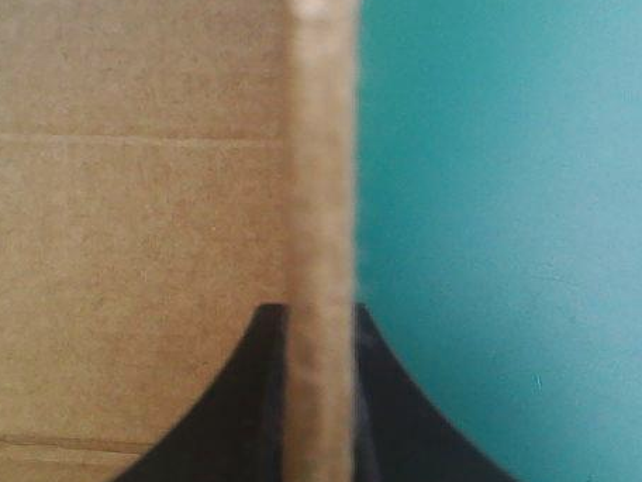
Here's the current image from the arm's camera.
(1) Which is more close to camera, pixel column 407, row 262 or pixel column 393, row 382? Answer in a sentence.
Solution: The nearer to the camera, of pixel column 407, row 262 and pixel column 393, row 382, is pixel column 393, row 382.
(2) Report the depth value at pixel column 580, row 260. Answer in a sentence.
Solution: From the look of it, pixel column 580, row 260 is 0.408 meters from the camera.
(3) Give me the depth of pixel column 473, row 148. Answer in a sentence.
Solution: From the look of it, pixel column 473, row 148 is 0.448 meters from the camera.
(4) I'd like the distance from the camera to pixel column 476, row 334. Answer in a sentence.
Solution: The camera sees pixel column 476, row 334 at a depth of 0.417 meters.
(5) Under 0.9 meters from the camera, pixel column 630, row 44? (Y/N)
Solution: Y.
